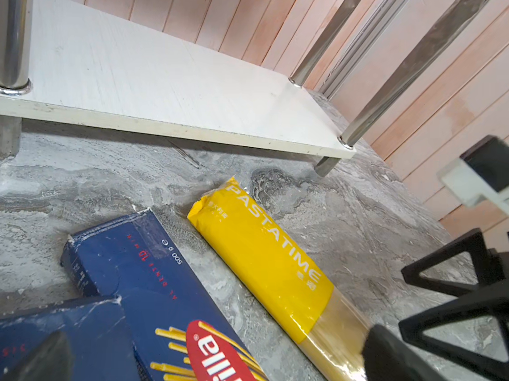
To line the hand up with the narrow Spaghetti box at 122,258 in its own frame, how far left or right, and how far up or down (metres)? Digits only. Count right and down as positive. [-0.063, 0.055]
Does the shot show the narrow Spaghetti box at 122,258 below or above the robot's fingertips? above
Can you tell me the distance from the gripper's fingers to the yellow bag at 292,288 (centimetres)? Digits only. 20.1
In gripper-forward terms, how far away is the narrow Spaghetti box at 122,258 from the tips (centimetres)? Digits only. 10.1
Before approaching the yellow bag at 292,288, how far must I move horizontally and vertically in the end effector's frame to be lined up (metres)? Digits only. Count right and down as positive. [0.072, 0.124]
